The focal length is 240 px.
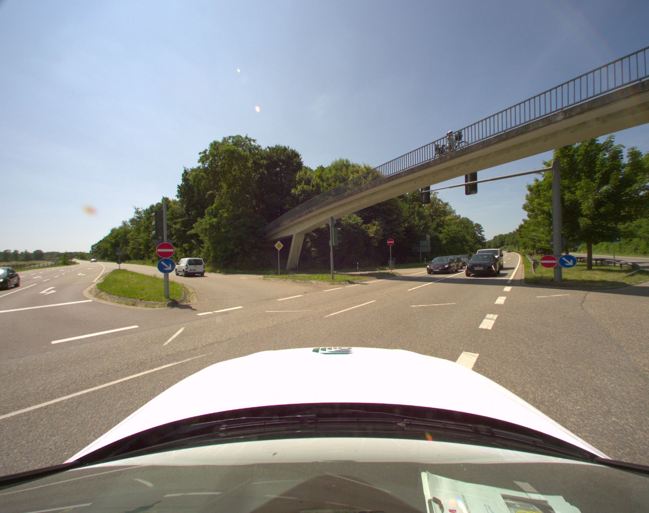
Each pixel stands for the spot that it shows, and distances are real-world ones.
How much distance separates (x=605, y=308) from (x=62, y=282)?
31.6m

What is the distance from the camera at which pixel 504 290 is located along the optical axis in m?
9.46

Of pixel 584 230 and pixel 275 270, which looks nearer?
pixel 584 230

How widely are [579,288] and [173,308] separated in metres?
15.0

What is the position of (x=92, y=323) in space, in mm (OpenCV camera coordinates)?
(-6445, 1834, 6607)

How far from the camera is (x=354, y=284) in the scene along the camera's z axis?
560 inches

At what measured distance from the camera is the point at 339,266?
3094cm

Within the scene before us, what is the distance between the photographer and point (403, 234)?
4398cm

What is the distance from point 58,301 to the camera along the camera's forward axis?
10.4 metres

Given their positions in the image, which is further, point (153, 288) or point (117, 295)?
point (153, 288)

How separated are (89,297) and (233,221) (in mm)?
20262

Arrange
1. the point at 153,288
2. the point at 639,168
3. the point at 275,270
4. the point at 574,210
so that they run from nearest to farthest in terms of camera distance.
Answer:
the point at 153,288 → the point at 639,168 → the point at 574,210 → the point at 275,270

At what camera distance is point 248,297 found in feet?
34.5

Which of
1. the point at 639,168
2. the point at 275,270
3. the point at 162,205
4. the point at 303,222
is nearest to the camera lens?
the point at 639,168

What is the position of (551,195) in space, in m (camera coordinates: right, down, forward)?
(15.73, -4.15, 17.14)

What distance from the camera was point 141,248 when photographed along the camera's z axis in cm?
6543

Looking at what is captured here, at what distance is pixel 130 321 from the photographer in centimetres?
667

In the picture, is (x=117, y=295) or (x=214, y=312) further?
(x=117, y=295)

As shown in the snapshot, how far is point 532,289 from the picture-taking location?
9554 mm

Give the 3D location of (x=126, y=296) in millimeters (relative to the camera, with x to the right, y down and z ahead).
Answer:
(-8559, 1714, 10257)

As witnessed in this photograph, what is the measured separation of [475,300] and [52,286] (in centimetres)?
2617

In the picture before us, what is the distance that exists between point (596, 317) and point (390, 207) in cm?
3172

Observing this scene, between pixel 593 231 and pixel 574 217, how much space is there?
4.26 ft
